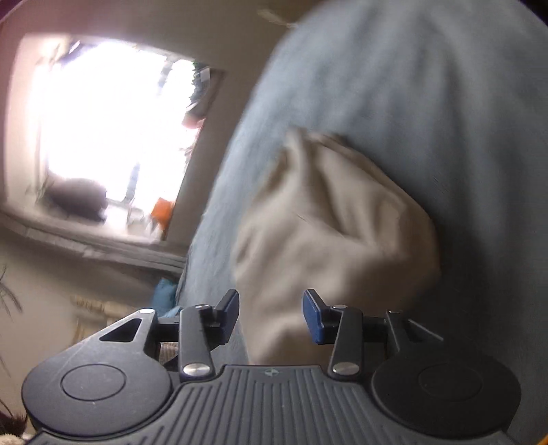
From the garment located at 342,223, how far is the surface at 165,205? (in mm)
1986
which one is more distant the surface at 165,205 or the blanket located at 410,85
surface at 165,205
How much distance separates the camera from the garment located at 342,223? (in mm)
162
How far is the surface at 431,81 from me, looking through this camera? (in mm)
156
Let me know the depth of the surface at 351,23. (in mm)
306
